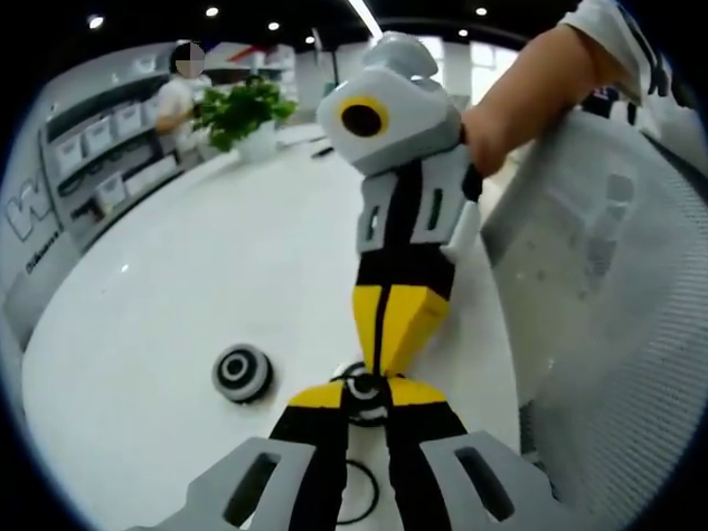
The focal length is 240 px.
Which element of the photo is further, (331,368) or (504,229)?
(504,229)

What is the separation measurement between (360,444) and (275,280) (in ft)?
0.543

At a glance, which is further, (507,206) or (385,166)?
(507,206)

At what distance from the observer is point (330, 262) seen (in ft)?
0.774

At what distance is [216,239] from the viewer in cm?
30.6

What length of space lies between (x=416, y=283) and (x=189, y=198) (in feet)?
2.181

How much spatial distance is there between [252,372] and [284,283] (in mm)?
103

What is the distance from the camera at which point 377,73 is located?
0.298 ft

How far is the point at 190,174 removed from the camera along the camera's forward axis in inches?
33.19

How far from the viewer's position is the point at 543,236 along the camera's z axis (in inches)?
7.17

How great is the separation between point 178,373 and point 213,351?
4.1cm

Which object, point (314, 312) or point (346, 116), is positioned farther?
point (314, 312)

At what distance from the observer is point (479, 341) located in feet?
0.493

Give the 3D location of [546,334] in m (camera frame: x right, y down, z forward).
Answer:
(0.162, 0.058, 0.146)

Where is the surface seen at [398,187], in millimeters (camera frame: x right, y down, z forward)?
(28, -50, 143)

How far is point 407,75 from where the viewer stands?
0.099 metres

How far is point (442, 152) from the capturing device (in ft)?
0.396

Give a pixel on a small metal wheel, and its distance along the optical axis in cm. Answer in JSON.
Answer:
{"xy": [366, 387], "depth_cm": 12.3}
